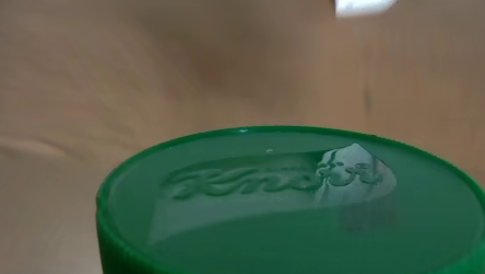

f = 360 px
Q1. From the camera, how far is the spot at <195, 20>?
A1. about 15.8 inches

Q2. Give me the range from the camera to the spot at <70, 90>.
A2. about 14.5 inches

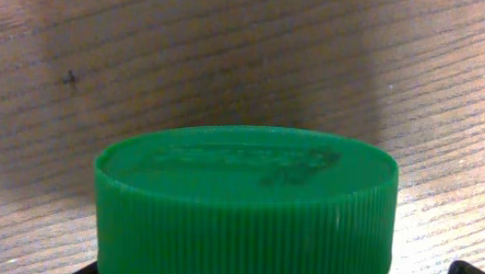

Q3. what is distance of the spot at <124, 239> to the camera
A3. about 2.6 inches

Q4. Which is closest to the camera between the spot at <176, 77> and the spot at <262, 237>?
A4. the spot at <262, 237>

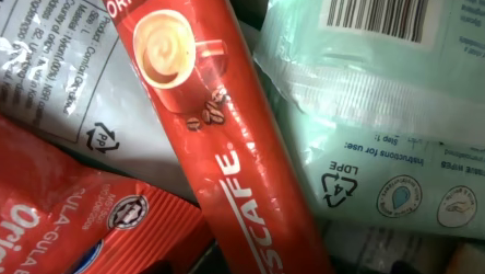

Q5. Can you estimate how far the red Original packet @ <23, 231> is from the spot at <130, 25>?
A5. about 1.8 inches

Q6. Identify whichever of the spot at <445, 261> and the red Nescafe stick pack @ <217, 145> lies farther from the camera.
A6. the spot at <445, 261>

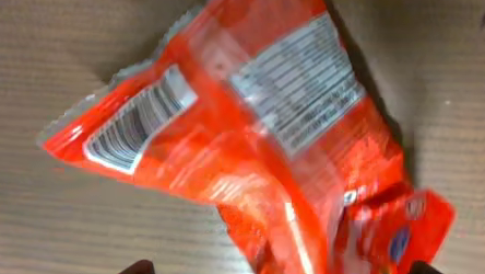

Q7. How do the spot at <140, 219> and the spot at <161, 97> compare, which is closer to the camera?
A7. the spot at <161, 97>

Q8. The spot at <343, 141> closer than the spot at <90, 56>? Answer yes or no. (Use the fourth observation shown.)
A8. yes

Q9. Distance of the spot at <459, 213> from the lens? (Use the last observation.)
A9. about 5.9 inches

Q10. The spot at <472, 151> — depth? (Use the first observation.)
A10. about 17.0 inches

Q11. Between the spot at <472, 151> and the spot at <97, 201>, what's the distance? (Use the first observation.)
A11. about 17.4 inches

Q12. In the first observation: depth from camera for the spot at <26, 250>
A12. about 13.3 inches

